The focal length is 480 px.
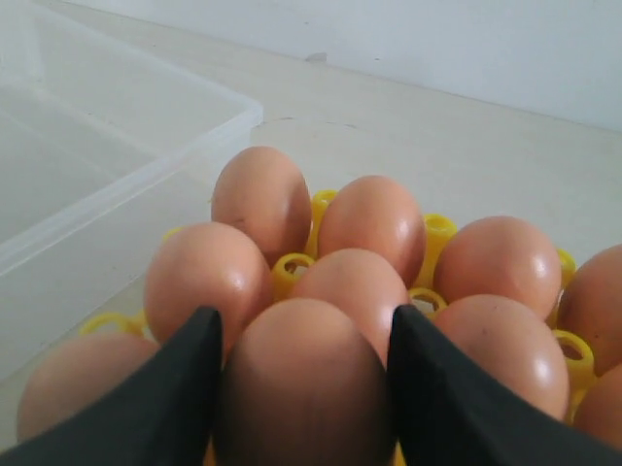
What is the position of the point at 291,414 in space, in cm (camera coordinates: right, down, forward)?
(-0.3, 3.8, 9.2)

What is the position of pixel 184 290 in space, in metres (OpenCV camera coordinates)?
(-0.038, 0.024, 0.145)

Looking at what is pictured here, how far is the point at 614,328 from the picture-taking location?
0.168m

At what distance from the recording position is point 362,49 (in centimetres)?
45.5

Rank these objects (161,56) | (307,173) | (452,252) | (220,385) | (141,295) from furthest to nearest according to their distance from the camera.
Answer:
(161,56)
(307,173)
(141,295)
(452,252)
(220,385)

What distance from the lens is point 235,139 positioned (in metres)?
0.239

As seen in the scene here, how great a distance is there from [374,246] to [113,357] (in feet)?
0.301

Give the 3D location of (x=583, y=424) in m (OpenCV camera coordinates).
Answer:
(0.082, 0.063, 0.144)

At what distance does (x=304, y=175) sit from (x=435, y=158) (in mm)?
104

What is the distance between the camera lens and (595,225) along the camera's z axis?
30.9cm

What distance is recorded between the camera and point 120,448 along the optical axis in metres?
0.064

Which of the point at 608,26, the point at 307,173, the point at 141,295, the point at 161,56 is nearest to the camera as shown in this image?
the point at 141,295

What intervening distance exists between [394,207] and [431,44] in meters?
0.305

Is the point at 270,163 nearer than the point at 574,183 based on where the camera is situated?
Yes

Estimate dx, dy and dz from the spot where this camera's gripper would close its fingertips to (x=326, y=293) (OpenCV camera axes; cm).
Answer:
(0.6, -0.8, 2.0)

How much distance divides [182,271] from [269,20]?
38.0 cm

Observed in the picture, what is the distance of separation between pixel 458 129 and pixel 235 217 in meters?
0.266

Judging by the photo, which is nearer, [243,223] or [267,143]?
[243,223]

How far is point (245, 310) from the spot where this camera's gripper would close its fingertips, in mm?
35

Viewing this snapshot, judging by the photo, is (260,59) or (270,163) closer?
(270,163)

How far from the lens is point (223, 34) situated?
492mm

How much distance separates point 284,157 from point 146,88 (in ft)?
0.443

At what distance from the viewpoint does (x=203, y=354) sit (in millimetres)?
100

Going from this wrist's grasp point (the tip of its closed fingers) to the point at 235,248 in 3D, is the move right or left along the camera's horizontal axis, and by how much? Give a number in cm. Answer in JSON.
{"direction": "left", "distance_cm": 2.3}

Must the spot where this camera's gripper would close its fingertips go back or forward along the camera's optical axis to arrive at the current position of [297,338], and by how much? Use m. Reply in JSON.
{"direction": "back", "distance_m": 0.021}

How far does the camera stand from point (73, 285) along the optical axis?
0.619 feet

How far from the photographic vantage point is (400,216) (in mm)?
177
